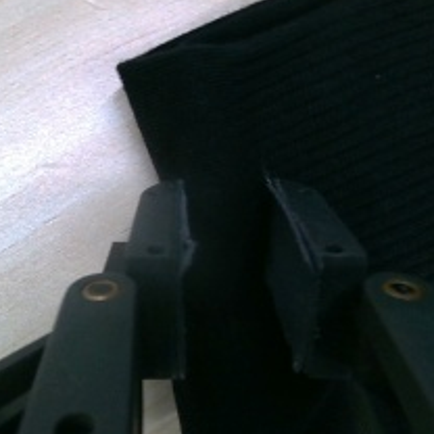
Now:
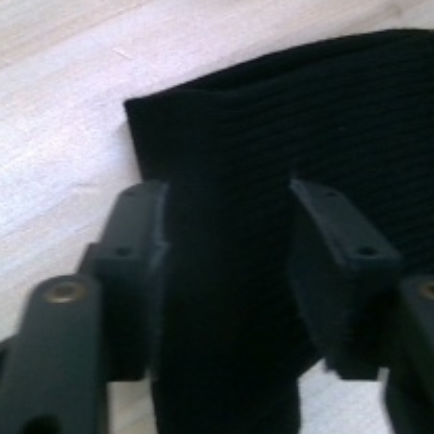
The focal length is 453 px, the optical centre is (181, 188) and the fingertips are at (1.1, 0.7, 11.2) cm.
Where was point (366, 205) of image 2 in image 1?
[411, 168]
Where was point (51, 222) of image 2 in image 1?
[13, 212]
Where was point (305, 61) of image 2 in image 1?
out of view
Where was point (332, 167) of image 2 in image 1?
[370, 125]
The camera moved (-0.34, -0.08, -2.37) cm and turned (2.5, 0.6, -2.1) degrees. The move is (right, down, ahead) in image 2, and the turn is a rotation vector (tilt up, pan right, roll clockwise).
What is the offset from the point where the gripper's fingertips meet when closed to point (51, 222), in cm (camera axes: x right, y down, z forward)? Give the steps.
In image 1: (13, 212)
Lens distortion: small
Without the rotation = (13, 212) rotated by (-2.5, -0.6, 2.1) degrees = (6, 226)
Disparity in x = 6 - 51 = -45 px
Pixels from centre = 6 - 181 = -175 px
Depth = (focal length * move right - pixels from centre * move ahead) / disparity = (453 * (-0.34) - (-175) * (-2.37)) / (-45) = (-154.02 - 414.75) / (-45) = -568.77 / (-45) = 12.6 cm
Right of the camera = (x - centre x) * depth / focal length = (51 - 181) * 12.6 / 453 = -3.6 cm
Down from the camera = (y - centre y) * depth / focal length = (222 - 188) * 12.6 / 453 = 0.9 cm
Offset = (right, down, depth) - fingertips = (-3.6, 0.9, 12.6) - (1.1, 0.7, 11.2) = (-4.7, 0.2, 1.4) cm
Would closing now pinch that exact spot? maybe
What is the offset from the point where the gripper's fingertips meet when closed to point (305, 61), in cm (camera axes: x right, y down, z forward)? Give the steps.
In image 1: out of view, so can't triangulate
Depth by eye ~ 12.3 cm
Right of the camera = (x - centre x) * depth / focal length = (305 - 181) * 12.3 / 453 = 3.4 cm
Down from the camera = (y - centre y) * depth / focal length = (61 - 188) * 12.3 / 453 = -3.4 cm
Offset = (right, down, depth) - fingertips = (3.4, -3.4, 12.3) - (1.1, 0.7, 11.2) = (2.3, -4.1, 1.1) cm
Would closing now pinch that exact spot? no
